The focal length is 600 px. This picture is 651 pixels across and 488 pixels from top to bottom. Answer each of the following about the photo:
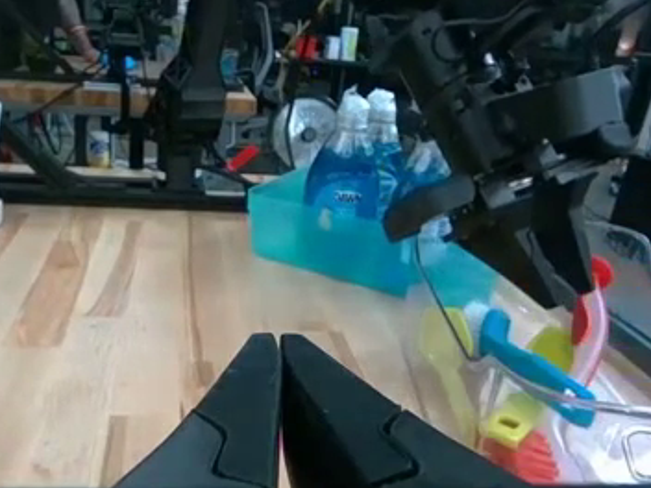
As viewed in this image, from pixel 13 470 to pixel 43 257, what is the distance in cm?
30.2

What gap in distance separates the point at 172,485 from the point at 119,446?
30.2cm

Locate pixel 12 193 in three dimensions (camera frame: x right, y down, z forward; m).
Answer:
(-0.379, -0.063, 0.684)

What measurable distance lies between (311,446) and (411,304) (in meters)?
0.485

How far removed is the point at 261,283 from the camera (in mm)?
563

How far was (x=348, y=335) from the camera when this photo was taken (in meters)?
0.490

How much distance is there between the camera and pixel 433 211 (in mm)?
378

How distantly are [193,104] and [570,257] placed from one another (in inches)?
17.92

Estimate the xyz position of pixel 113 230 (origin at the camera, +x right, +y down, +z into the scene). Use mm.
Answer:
(-236, -16, 647)

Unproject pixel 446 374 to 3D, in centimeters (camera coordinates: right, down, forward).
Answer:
(8.4, 9.3, 44.2)

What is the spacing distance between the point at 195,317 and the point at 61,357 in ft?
0.380

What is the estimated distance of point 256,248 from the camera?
62.7 centimetres

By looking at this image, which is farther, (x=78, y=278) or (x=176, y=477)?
(x=78, y=278)

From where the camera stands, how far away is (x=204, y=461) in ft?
0.200

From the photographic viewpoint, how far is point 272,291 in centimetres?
54.8

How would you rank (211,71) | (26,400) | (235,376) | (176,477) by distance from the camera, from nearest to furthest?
(176,477)
(235,376)
(26,400)
(211,71)

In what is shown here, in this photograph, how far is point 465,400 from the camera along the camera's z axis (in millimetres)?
407

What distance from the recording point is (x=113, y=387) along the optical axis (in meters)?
0.375

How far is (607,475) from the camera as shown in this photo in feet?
1.133

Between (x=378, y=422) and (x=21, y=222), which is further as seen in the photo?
(x=21, y=222)

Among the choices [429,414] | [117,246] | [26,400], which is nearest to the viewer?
[26,400]

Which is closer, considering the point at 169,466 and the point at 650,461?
the point at 169,466

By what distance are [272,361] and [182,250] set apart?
540 mm
